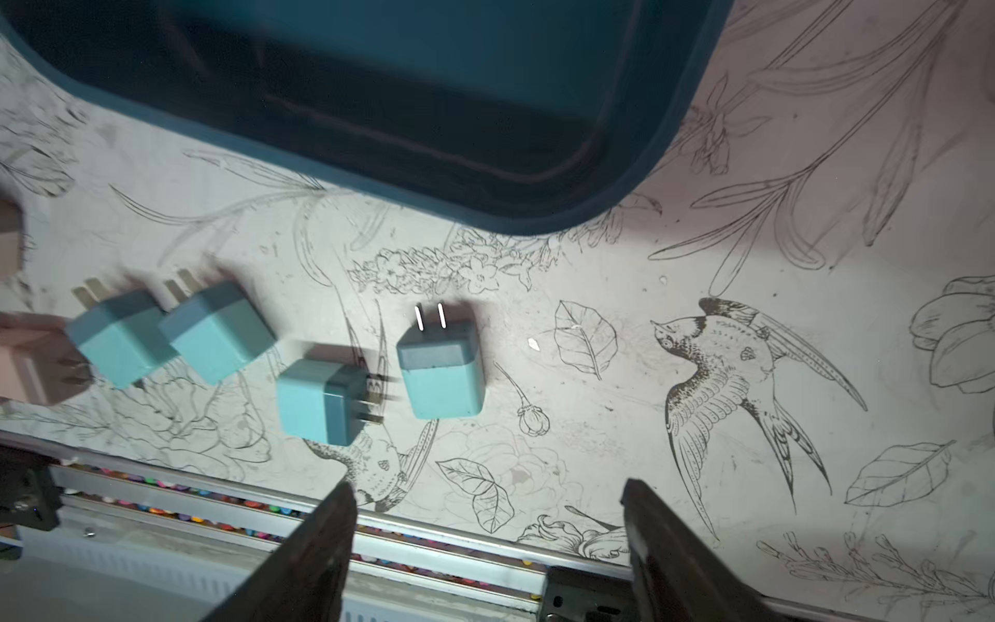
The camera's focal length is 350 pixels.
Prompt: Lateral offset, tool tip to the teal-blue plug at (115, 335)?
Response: left: 0.223 m

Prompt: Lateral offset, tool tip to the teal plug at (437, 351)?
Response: left: 0.029 m

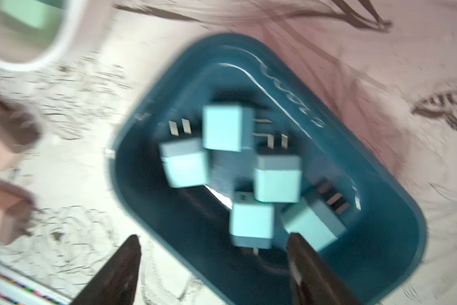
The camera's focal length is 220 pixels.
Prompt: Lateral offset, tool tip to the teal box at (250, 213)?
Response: right: 0.035 m

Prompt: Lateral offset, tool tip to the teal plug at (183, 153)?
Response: left: 0.032 m

